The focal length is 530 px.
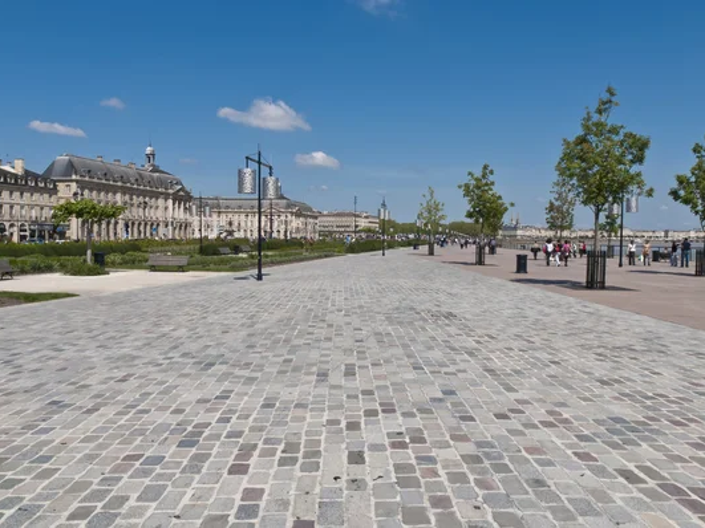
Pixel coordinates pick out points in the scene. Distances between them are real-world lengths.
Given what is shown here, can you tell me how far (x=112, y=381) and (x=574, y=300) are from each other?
12184 millimetres

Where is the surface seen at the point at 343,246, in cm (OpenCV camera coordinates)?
(-120, -226, 6774)

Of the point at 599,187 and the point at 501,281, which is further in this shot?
the point at 501,281

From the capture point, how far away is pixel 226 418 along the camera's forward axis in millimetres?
4861

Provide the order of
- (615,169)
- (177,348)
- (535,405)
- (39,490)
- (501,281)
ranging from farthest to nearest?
(501,281) → (615,169) → (177,348) → (535,405) → (39,490)

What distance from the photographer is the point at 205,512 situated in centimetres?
320

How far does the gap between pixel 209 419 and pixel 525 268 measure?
2288cm

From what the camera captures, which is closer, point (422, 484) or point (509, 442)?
point (422, 484)

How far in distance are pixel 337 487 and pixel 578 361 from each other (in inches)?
192

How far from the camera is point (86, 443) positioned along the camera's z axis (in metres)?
4.25

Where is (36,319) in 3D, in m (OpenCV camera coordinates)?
(-6.39, 1.12, 10.62)

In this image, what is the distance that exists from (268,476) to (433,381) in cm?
291

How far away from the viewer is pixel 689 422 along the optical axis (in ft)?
16.1

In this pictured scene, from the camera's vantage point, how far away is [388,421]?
4818mm

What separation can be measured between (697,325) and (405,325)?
18.4ft

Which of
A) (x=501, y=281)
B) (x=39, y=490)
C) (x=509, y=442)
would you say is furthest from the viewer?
(x=501, y=281)

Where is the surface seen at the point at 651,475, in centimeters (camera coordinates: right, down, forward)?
(208, 148, 378)

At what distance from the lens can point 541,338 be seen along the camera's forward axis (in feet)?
29.0

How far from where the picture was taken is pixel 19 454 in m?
4.02

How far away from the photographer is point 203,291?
16415 mm

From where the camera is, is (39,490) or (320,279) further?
(320,279)

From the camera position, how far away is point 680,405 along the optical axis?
5.42m

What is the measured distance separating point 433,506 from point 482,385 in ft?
9.47
